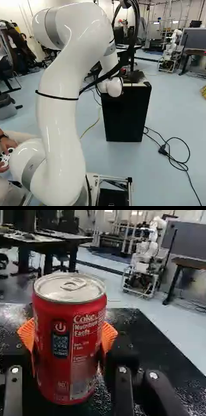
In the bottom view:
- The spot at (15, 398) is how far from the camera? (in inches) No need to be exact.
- Approximately 4 in.
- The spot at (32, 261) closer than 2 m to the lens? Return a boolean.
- False
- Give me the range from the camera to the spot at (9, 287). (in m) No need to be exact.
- Approximately 2.50 m.
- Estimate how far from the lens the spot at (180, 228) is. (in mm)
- Approximately 3123 mm.
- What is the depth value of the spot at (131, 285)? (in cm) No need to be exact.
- Approximately 312 cm.
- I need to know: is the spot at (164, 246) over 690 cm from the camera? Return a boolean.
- False
